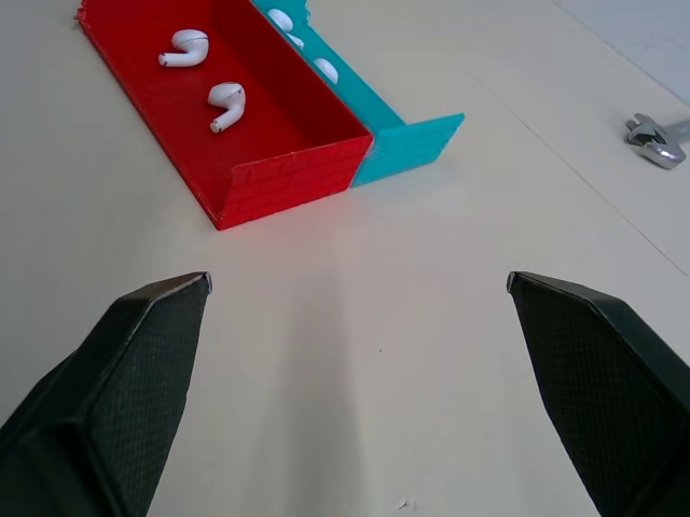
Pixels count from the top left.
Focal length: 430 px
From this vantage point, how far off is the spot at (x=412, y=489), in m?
Roughly 0.147 meters from the viewpoint.
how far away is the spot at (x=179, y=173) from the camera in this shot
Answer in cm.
Roughly 19.7 centimeters from the viewpoint.
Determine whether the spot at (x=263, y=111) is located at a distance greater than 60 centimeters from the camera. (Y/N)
N
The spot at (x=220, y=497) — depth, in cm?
Approximately 12.4 centimeters.
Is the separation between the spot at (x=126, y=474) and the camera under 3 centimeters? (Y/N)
N
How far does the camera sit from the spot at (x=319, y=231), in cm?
Approximately 20.6 centimeters.
